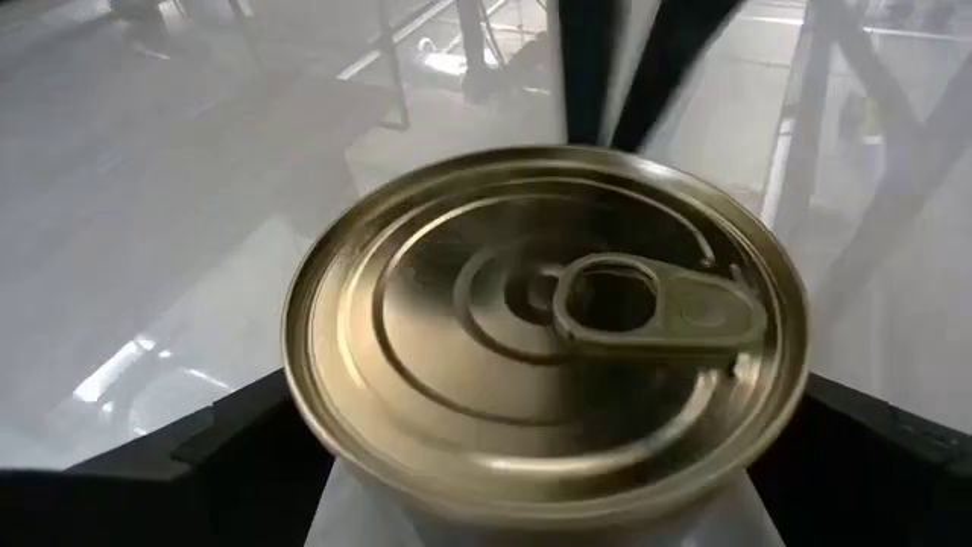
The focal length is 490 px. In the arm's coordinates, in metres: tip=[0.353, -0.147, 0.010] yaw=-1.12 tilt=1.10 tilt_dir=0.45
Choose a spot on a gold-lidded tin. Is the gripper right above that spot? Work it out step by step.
Gold-lidded tin: pixel (532, 426)
Going straight down, the gripper lands at: (535, 364)
Error right in the image ≈ -0.004 m
Error up in the image ≈ -0.026 m
Image right, in the arm's axes = (cos(yaw), sin(yaw)) = (cos(-1.12), sin(-1.12)) = (0.436, -0.900)
Image up, in the arm's axes = (-sin(yaw), cos(yaw)) = (0.900, 0.436)
Move = error right × image right + error up × image up = -0.004 × (0.436, -0.900) + (-0.026) × (0.900, 0.436) = (-0.025, -0.008) m
Goal = tip + move = (0.353, -0.147) + (-0.025, -0.008) = (0.328, -0.155) m
Distance to move = √((-0.025)² + (-0.008)²) = 0.026 m
Lined up (within 0.02 m)? 0.026 ≥ 0.02, so no
